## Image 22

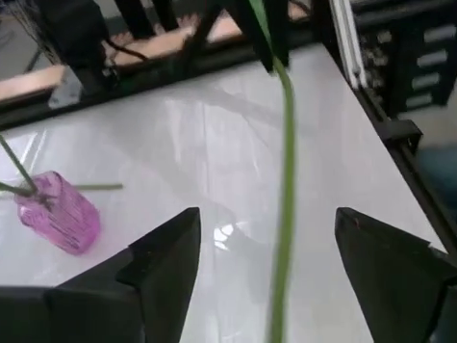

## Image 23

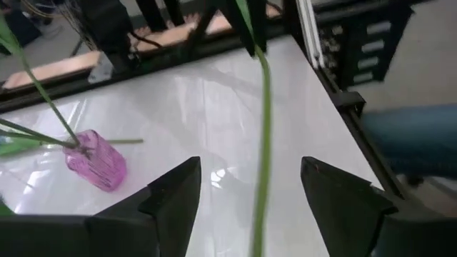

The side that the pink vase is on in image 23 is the left.
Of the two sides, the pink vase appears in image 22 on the left.
